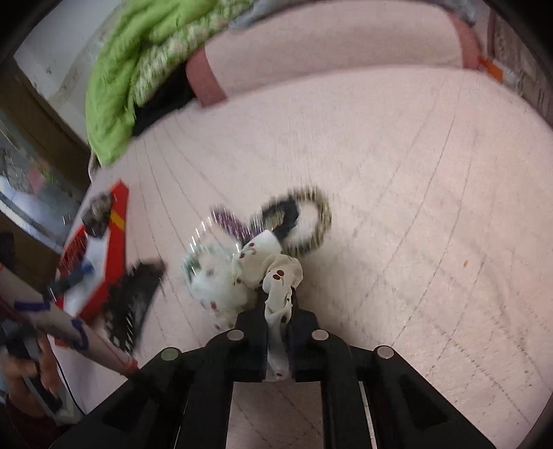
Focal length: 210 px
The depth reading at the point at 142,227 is 10.6 inches.
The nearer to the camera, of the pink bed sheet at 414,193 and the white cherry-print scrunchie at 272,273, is the white cherry-print scrunchie.
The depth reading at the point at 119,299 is 6.7 inches.
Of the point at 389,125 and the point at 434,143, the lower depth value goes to the point at 434,143.
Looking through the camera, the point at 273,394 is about 4.5 inches away.
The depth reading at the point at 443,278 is 4.3 inches.
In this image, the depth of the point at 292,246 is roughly 6.6 inches.
